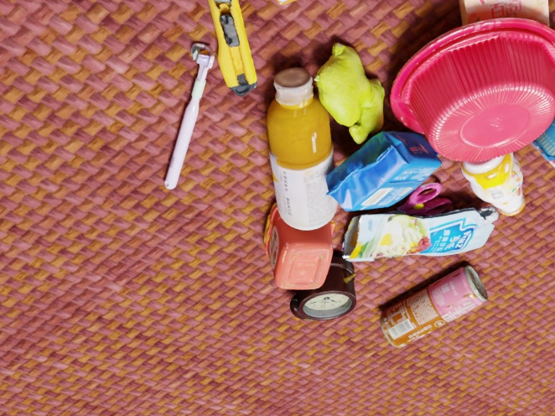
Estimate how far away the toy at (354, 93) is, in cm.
78.0
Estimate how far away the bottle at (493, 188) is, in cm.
91.0
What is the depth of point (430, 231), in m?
0.942
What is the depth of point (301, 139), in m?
0.780
